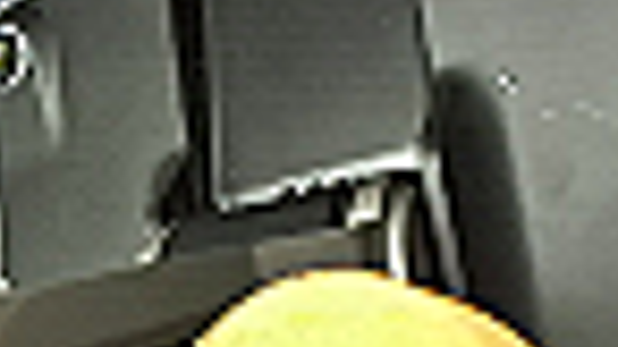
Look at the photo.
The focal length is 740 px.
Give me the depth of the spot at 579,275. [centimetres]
Roughly 41.1 cm.

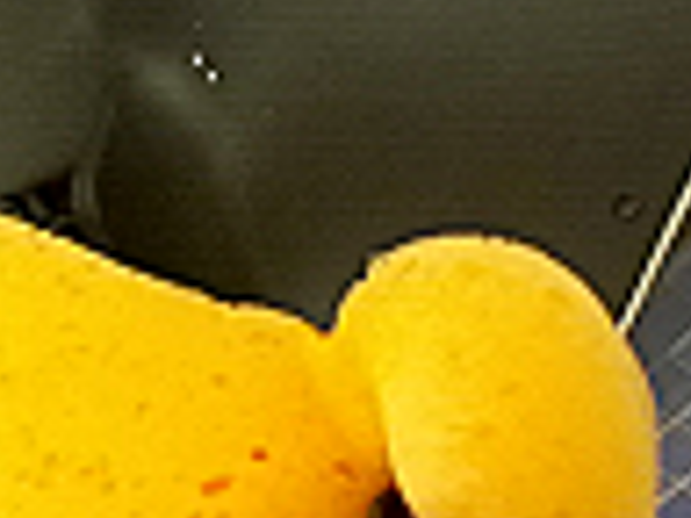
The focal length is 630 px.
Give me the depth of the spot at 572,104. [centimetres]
Roughly 20.6 cm.

